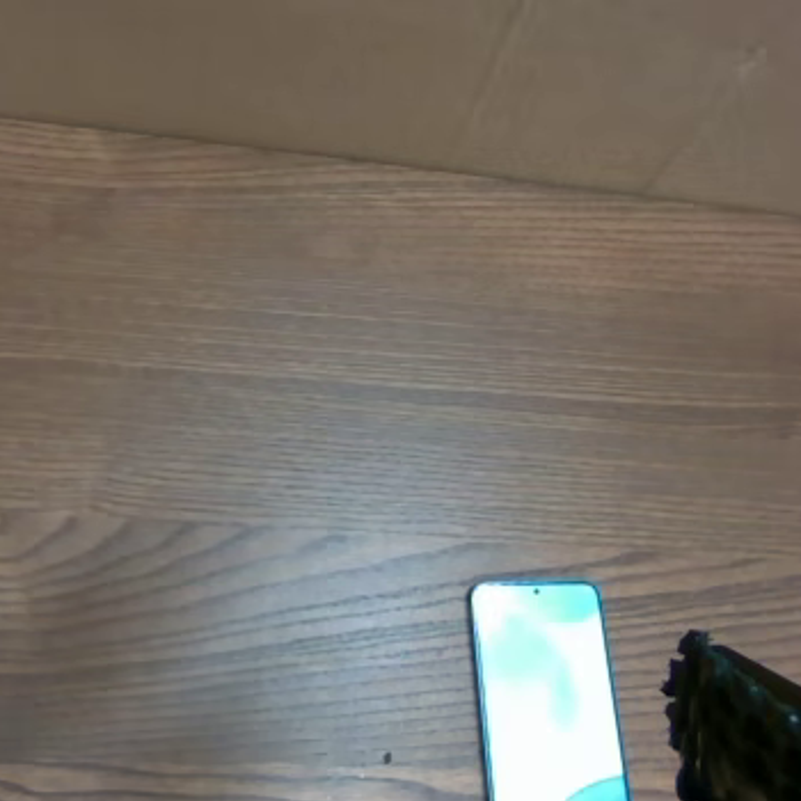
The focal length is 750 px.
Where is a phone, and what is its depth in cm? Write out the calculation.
Position in the image: (543, 662)
Edges: (482, 710), (614, 697)
Apparent span = sqrt((614 - 482)^2 + (710 - 697)^2) = 133 px
Actual span ≈ 7.4 cm
Distance from the camera = focal length * actual span / apparent span = 750 * 7.4 / 133 = 41.7 cm
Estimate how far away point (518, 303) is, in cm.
48.6
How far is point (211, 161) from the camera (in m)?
0.489
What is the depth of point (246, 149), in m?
0.496
